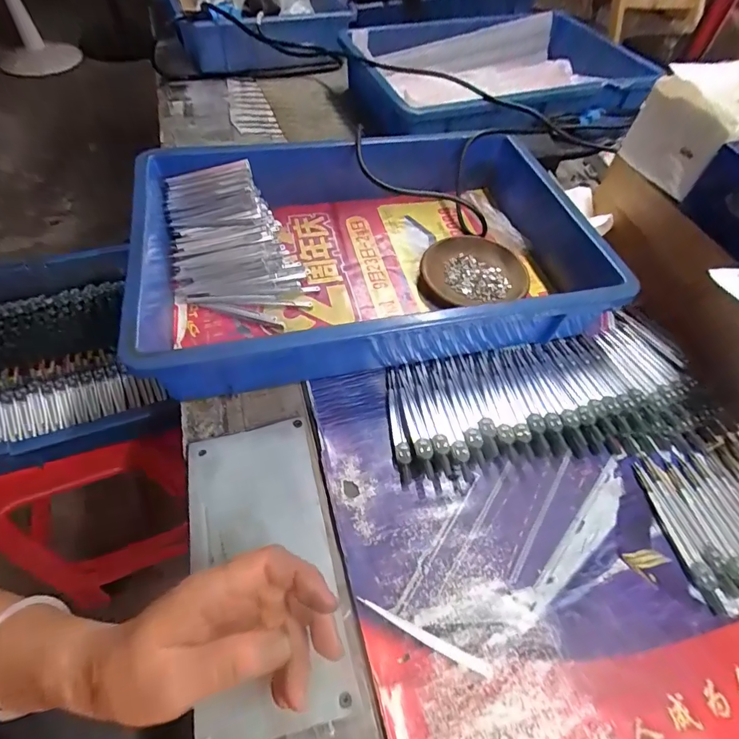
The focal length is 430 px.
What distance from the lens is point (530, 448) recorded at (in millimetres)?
355

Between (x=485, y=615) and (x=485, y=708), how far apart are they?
0.051 m

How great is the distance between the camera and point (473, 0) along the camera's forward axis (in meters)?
0.798

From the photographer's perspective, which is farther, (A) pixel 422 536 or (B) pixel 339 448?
(B) pixel 339 448

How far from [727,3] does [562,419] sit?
1.380 m

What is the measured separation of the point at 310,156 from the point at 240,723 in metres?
0.500

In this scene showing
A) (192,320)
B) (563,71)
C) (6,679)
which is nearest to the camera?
(6,679)

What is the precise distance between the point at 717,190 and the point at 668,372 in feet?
0.543

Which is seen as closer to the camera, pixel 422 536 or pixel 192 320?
pixel 422 536

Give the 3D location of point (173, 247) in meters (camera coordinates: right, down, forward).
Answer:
(-0.198, -0.123, 0.436)

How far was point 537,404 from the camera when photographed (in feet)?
1.309

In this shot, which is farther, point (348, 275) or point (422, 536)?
point (348, 275)

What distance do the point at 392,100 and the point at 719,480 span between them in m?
0.520

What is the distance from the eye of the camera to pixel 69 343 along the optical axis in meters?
0.556

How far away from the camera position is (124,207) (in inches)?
51.71

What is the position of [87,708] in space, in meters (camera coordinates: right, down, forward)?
(-0.145, 0.175, 0.222)

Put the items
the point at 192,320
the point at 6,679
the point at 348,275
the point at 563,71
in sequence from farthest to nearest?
the point at 563,71 > the point at 348,275 > the point at 192,320 > the point at 6,679

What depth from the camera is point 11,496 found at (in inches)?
20.05

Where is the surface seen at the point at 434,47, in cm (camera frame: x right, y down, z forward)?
(10.9, -53.8, 72.2)

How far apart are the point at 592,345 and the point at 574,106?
1.310 ft

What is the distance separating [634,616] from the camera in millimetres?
305

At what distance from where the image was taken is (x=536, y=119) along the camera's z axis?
0.611m

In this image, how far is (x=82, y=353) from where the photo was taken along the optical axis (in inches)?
22.07
